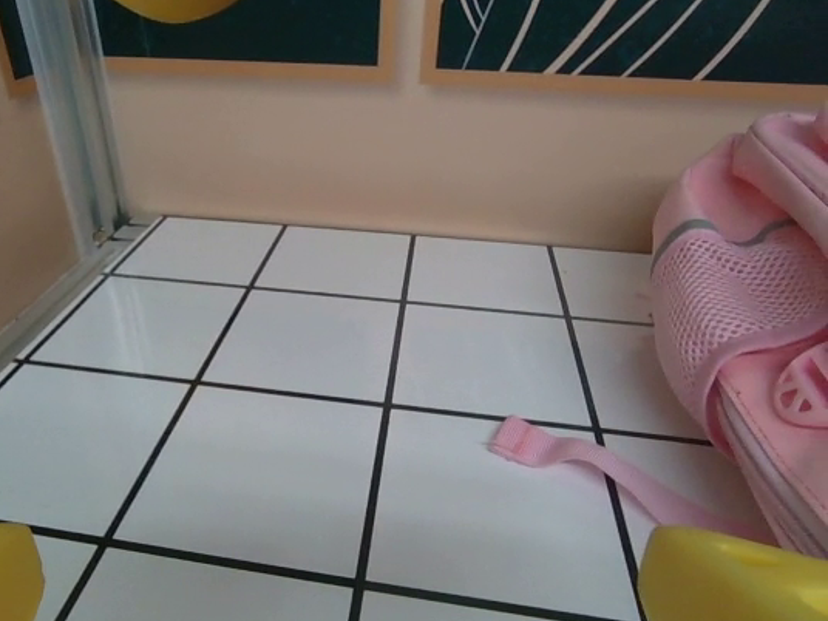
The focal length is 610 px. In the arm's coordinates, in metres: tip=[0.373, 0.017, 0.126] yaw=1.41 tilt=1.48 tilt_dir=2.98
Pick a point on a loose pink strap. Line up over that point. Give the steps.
Loose pink strap: at (566, 456)
Where the gripper would land: below the picture
Gap right in the picture ~ 0.102 m
Gap up in the picture ~ 0.137 m
Picture right, in the arm's axes = (cos(yaw), sin(yaw)) = (cos(1.41), sin(1.41)) = (0.160, 0.987)
Picture up, in the arm's axes = (-sin(yaw), cos(yaw)) = (-0.987, 0.160)
Move = gap right * picture right + gap up * picture up = 0.102 * (0.160, 0.987) + 0.137 * (-0.987, 0.160) = (-0.119, 0.123) m
Goal = tip + move = (0.373, 0.017) + (-0.119, 0.123) = (0.254, 0.140) m
Length of the move = sqrt((-0.119)**2 + 0.123**2) = 0.171 m
Already lined up (within 0.02 m)? 0.171 >= 0.02, so no
